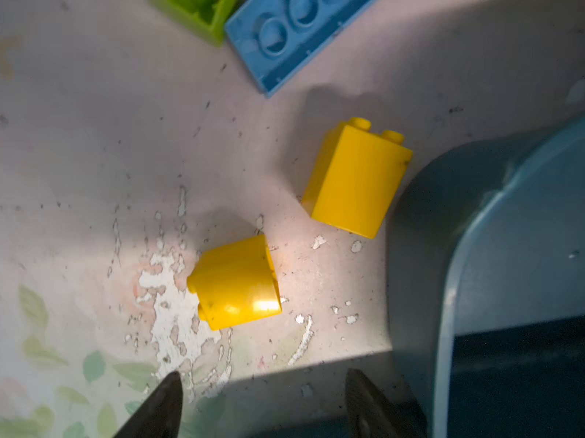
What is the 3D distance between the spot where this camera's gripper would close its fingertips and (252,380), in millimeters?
97

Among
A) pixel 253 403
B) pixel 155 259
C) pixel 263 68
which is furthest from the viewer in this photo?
pixel 253 403

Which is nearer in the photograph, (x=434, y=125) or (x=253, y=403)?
(x=434, y=125)

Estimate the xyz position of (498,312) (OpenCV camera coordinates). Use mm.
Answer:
(134, 58, 175)

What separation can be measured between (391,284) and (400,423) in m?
0.095

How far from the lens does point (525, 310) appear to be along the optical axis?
0.178 meters

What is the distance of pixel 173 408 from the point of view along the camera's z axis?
72 millimetres

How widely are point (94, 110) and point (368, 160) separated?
0.133 meters

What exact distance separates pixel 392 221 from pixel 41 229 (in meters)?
0.201

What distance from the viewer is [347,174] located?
4.34 inches

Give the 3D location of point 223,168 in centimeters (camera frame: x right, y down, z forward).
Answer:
(-3.8, -2.5, 13.2)

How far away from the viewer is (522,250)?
16.6 cm

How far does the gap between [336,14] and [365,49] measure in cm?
2.1

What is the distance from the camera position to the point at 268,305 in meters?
0.119

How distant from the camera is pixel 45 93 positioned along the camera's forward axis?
111 mm

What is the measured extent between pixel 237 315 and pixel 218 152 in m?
0.080

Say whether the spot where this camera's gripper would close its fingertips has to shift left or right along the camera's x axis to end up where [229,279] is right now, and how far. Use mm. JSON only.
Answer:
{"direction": "left", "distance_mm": 19}

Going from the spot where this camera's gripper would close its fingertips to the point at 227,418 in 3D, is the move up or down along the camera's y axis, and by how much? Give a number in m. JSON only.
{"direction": "down", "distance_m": 0.086}

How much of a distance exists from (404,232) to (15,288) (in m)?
0.229

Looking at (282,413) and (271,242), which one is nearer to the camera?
(271,242)

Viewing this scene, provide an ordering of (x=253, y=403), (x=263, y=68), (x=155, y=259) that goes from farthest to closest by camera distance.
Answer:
(x=253, y=403) → (x=155, y=259) → (x=263, y=68)

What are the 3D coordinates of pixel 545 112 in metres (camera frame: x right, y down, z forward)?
(0.129, -0.051, 0.149)

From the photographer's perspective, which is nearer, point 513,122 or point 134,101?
point 134,101

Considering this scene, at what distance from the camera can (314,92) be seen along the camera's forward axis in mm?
130

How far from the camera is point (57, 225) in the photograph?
0.412 ft

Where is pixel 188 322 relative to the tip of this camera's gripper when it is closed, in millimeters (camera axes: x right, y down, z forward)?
(-57, 6, 62)

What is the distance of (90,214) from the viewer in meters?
0.127
